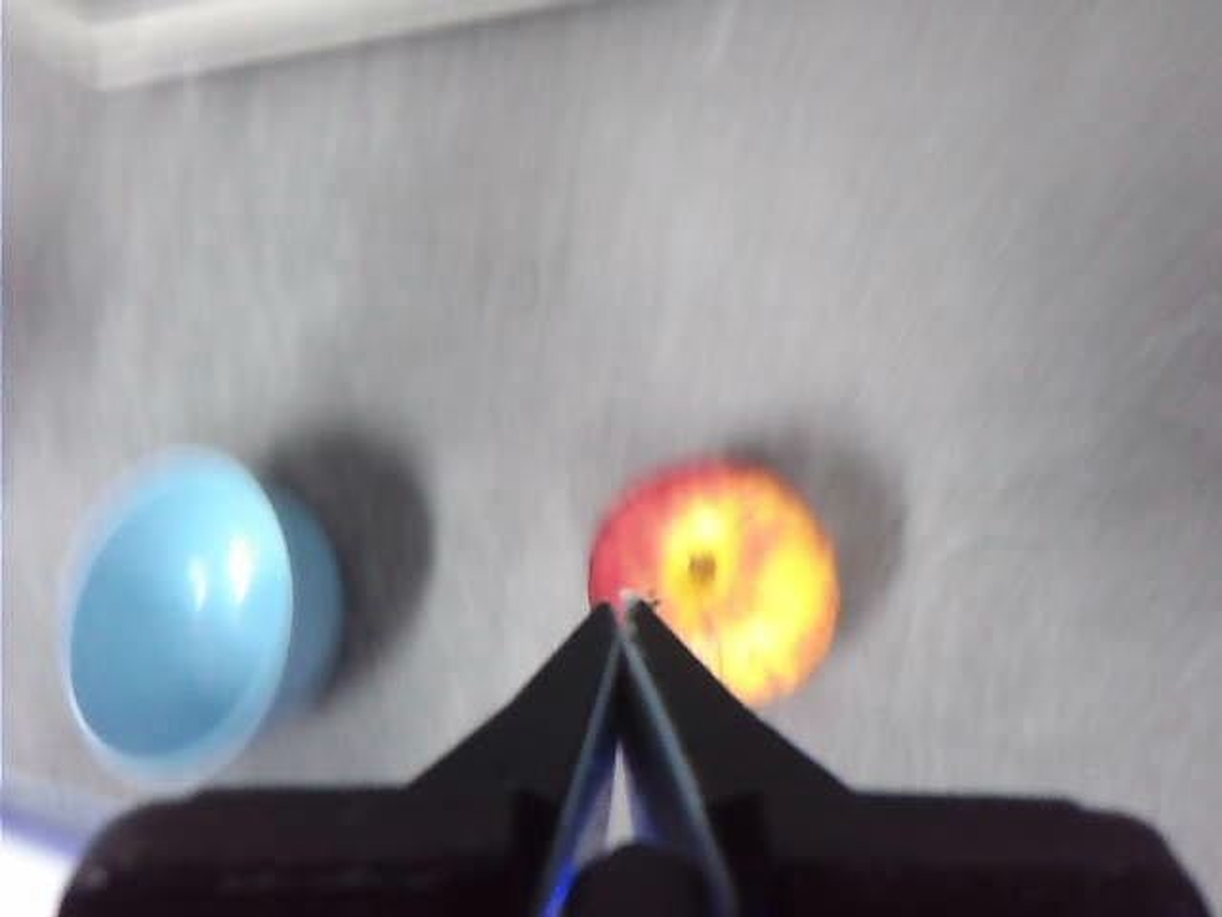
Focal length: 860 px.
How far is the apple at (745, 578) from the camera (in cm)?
25.2
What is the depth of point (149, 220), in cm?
47.7
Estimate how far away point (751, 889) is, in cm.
6.2
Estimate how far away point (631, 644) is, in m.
0.112
